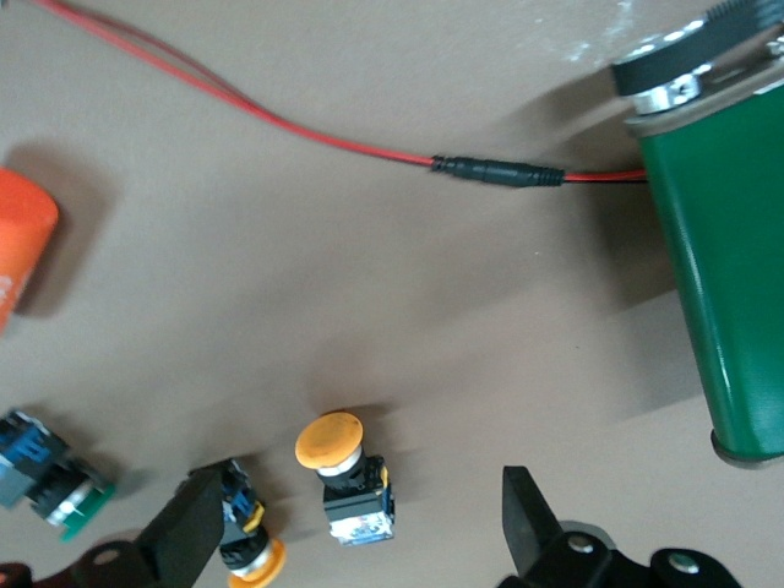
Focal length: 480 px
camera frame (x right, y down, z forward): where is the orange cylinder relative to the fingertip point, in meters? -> (-0.152, -0.101, 0.044)
